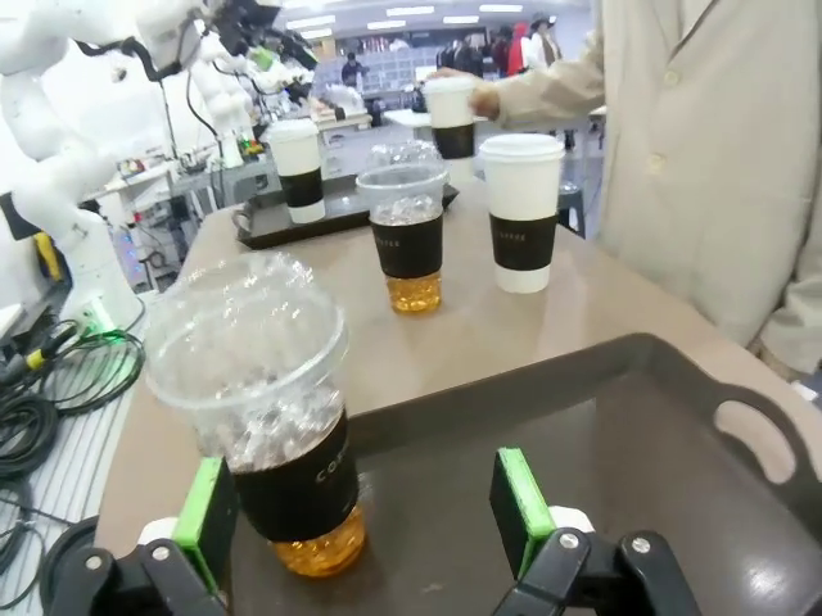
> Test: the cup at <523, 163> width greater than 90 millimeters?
No.
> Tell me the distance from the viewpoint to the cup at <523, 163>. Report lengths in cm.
42.5 centimeters.
